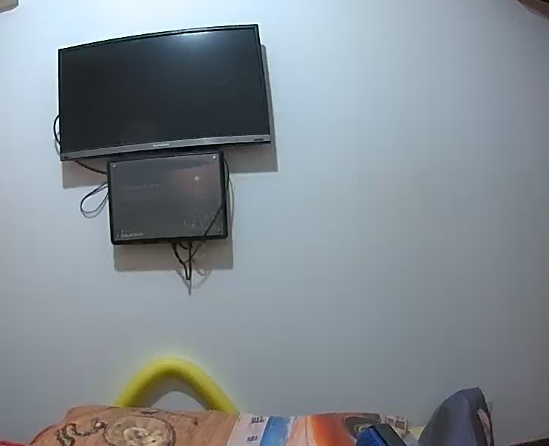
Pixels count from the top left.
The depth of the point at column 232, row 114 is 148.5 cm.
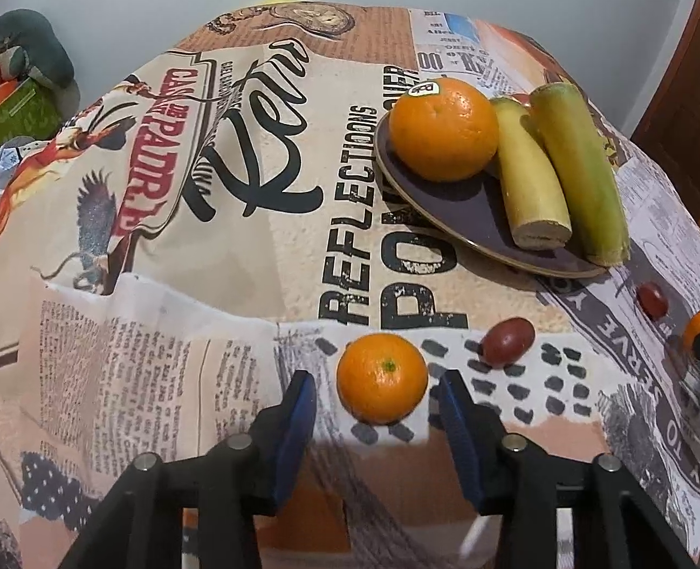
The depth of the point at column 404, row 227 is 18.3 cm.
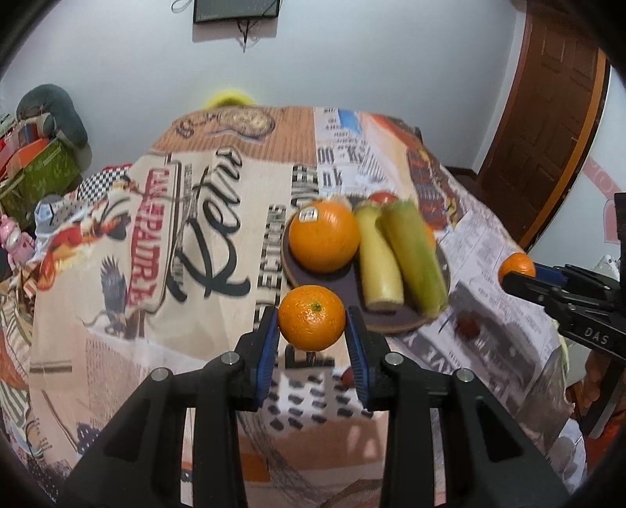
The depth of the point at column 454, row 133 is 152.6 cm.
